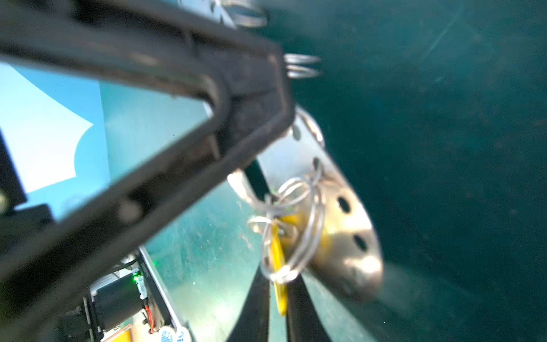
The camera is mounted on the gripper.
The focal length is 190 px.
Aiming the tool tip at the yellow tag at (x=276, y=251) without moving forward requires 0.2 centimetres to the right and 1.5 centimetres up.
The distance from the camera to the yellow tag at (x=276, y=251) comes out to 8.4 centimetres.
